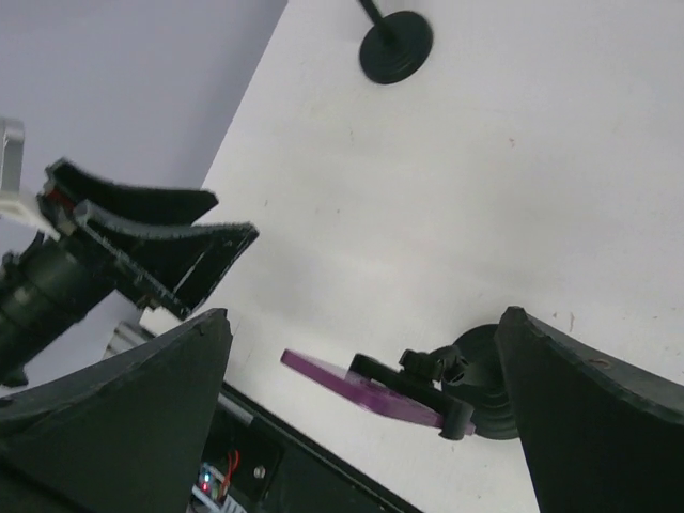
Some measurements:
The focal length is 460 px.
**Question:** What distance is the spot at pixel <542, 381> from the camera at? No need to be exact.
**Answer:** 5 inches

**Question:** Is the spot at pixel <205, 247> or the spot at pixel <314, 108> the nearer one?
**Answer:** the spot at pixel <205, 247>

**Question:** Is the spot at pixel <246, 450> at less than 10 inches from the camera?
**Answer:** no

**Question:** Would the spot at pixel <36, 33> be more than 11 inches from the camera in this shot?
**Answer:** yes

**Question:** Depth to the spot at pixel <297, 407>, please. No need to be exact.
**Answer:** 22 inches

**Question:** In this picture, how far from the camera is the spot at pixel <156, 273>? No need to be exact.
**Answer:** 12 inches

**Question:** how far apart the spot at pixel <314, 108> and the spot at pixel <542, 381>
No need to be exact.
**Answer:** 25 inches

